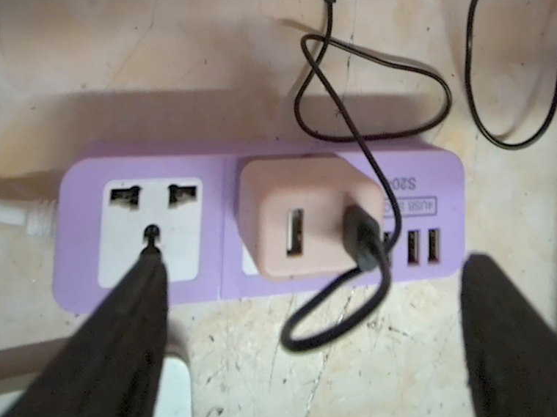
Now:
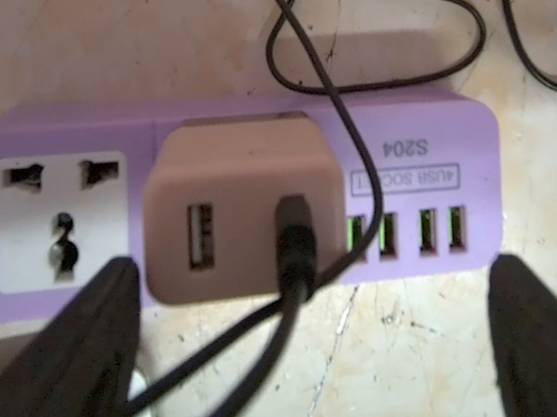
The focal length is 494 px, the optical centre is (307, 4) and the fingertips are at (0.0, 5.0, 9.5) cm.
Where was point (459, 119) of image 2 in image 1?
[437, 163]
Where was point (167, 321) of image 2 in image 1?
[202, 323]
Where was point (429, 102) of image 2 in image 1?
[415, 150]
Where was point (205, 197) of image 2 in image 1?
[299, 204]
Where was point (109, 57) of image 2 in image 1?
[173, 105]
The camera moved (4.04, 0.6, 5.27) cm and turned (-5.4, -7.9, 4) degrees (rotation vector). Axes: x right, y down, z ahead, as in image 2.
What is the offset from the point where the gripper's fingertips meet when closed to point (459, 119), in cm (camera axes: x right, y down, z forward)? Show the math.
Match in image 1: (437, 163)
Lens distortion: small
With the camera's turn undone = (437, 163) rotated by (5.4, 7.9, -4) degrees = (518, 107)
Parallax in x = 518 − 459 = 59 px
Pixels from centre = 518 − 307 = 211 px
Depth = (focal length × move right − pixels from centre × move ahead) ÷ parallax = (494 × 4.04 − 211 × 5.27) ÷ 59 = (1995.76 − 1111.97) ÷ 59 = 883.79 ÷ 59 = 15.0 cm
Right of the camera ≈ 4.7 cm
Down from the camera ≈ 3.3 cm
Offset = (right, down, depth) − fingertips = (4.7, 3.3, 15.0) − (0.0, 5.0, 9.5) = (4.7, -1.7, 5.5) cm
Between the fingers? no
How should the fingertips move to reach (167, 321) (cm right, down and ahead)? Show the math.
Match in image 1: (202, 323)
Lens distortion: small
With the camera's turn undone = (202, 323) rotated by (5.4, 7.9, -4) degrees = (295, 260)
Parallax in x = 295 − 167 = 128 px
Pixels from centre = 295 − 307 = -12 px
Depth = (focal length × move right − pixels from centre × move ahead) ÷ parallax = (494 × 4.04 − (-12) × 5.27) ÷ 128 = (1995.76 − (-63.24)) ÷ 128 = 2059 ÷ 128 = 16.1 cm
Right of the camera ≈ -4.6 cm
Down from the camera ≈ 9.7 cm
Offset = (right, down, depth) − fingertips = (-4.6, 9.7, 16.1) − (0.0, 5.0, 9.5) = (-4.6, 4.7, 6.6) cm
Between the fingers? no
